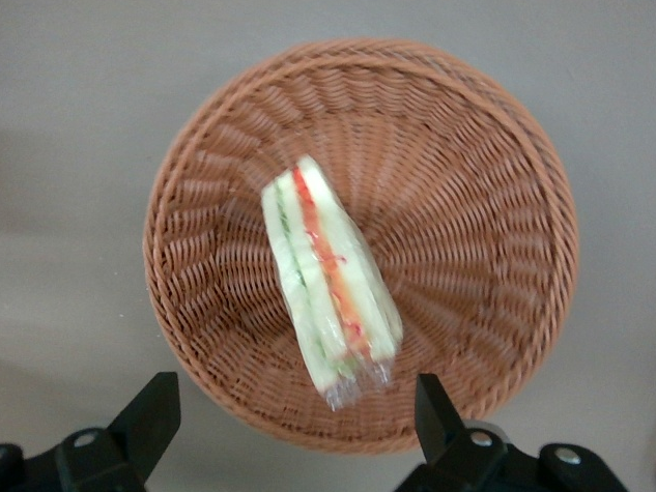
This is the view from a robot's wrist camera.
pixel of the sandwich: (328,282)
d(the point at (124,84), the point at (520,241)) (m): 0.32
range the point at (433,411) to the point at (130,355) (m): 0.32
